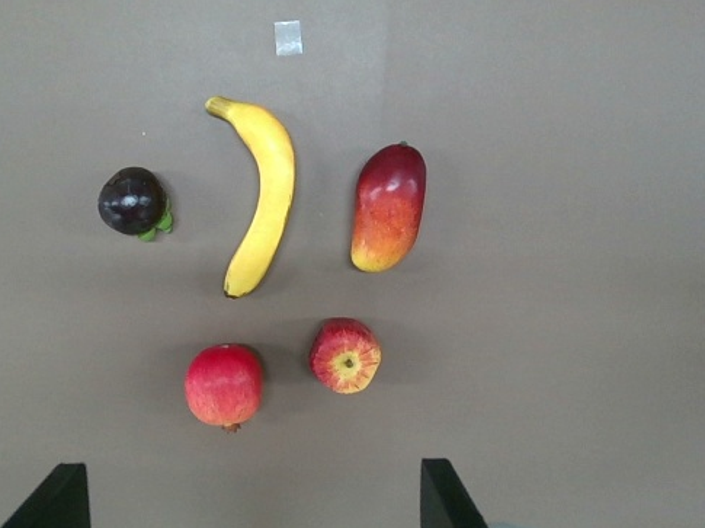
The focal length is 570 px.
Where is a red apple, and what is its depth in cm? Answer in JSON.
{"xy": [345, 348], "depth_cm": 51.4}
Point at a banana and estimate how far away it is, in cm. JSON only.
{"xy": [262, 131], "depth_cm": 50.6}
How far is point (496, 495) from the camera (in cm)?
62.6
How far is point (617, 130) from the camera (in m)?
0.543
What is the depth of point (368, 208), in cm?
50.9
